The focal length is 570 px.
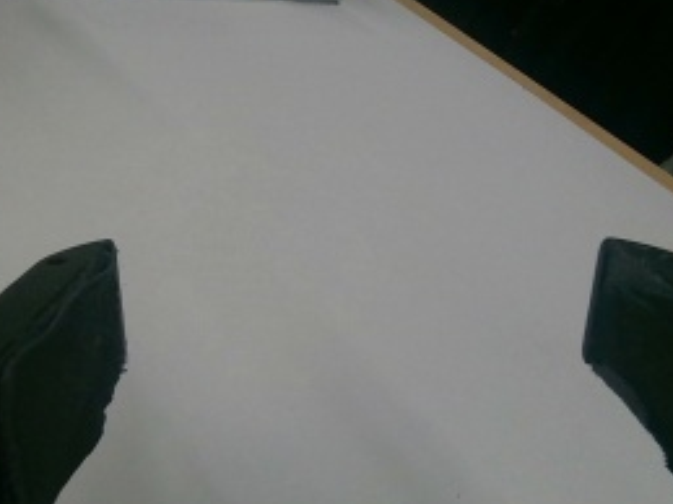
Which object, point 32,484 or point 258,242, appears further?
point 258,242

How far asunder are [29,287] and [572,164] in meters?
0.37

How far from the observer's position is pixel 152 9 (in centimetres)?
32.5

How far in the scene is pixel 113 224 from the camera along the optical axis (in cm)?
19.5

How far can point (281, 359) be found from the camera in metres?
0.18

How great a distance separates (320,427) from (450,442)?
0.146 feet

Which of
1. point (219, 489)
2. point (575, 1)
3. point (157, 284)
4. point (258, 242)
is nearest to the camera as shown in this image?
point (219, 489)

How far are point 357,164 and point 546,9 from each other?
1.39 m

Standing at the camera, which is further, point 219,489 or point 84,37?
point 84,37

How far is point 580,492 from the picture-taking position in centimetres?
19.1

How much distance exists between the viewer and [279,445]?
161 mm

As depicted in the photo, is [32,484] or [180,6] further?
[180,6]

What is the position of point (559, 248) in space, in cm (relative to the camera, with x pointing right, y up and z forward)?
(11.5, 0.2, 29.8)

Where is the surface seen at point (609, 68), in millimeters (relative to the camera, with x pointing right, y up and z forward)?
(801, 541, 1689)

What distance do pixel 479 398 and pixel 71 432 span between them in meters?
0.16

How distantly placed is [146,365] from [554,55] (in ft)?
5.60

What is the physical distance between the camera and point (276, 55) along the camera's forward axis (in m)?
0.34

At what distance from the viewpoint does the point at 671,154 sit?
1.56 metres

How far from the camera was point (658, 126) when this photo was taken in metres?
1.60

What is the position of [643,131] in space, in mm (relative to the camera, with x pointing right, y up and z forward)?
(869, 345, 1642)

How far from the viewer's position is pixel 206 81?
0.29 meters

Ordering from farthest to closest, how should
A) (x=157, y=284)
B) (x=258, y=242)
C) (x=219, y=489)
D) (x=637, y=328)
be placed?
1. (x=258, y=242)
2. (x=157, y=284)
3. (x=219, y=489)
4. (x=637, y=328)

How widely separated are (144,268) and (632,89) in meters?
1.80
